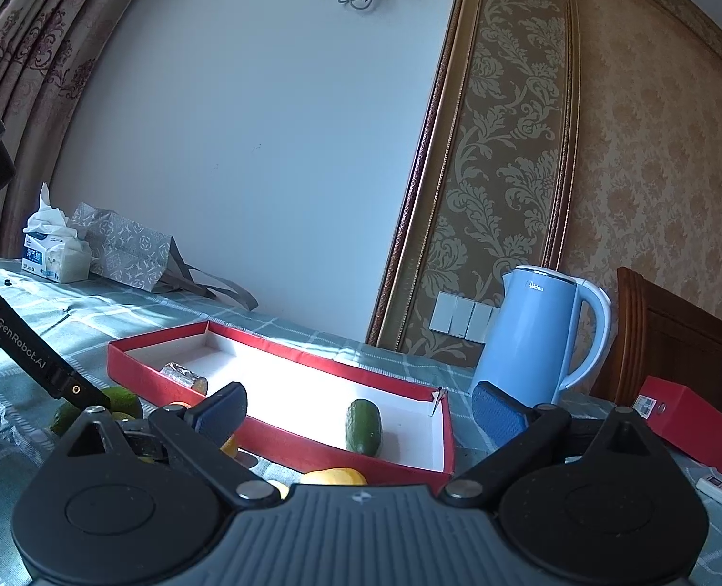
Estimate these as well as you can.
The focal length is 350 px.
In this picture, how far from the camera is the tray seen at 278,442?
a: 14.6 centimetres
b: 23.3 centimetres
b
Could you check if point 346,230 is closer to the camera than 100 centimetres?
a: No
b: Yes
b
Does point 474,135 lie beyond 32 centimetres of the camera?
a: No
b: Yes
b
